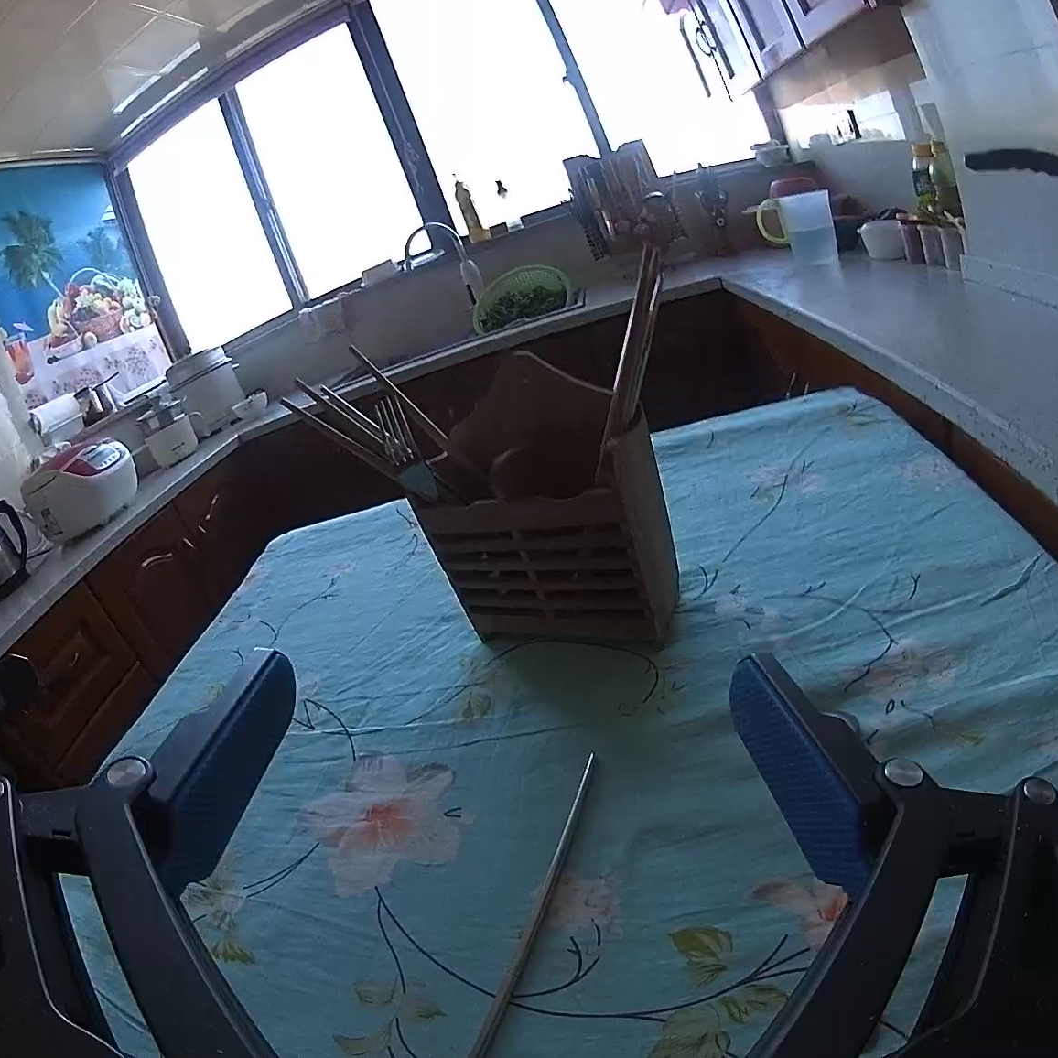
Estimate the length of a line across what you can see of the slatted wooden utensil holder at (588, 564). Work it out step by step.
True size: about 14.7 cm
Edges: (462, 604), (668, 521)
Size in the image = sqrt((668 - 462)^2 + (604 - 521)^2) = 222 px
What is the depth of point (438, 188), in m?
1.727
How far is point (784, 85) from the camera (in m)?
1.107
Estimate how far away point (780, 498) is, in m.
0.412
